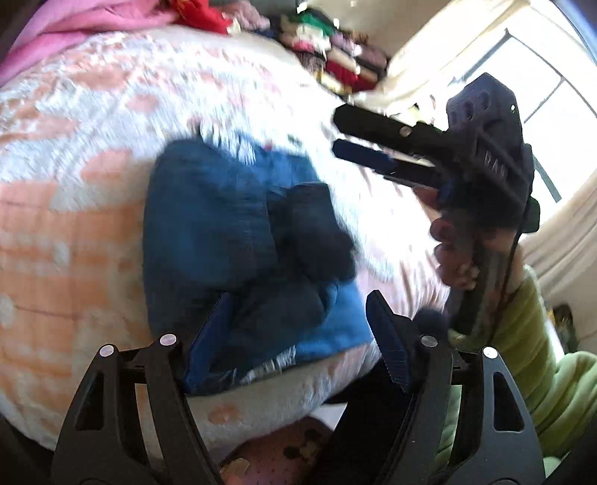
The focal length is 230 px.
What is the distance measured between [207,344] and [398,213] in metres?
0.447

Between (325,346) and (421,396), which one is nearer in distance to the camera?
(421,396)

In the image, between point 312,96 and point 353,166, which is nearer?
point 353,166

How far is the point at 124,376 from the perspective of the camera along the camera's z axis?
52 mm

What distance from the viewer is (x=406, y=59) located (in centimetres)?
134.5

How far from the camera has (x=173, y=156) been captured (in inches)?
5.90

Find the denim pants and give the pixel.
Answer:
(231,239)

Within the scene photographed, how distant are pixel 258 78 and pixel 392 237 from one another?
47.6 cm

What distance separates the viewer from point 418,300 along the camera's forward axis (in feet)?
1.126

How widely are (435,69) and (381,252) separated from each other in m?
1.910

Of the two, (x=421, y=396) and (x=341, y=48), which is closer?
(x=421, y=396)

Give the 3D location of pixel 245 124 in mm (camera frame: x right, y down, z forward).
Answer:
(-76, -167, 300)

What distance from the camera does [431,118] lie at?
1638 millimetres

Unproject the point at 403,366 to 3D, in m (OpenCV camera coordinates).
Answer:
(0.035, 0.042, 0.062)

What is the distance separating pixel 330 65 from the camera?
1411 mm

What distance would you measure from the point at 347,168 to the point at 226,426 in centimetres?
42.2

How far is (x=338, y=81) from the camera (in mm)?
1518

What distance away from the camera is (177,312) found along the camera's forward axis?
11.2 centimetres

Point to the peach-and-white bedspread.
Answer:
[75,194]
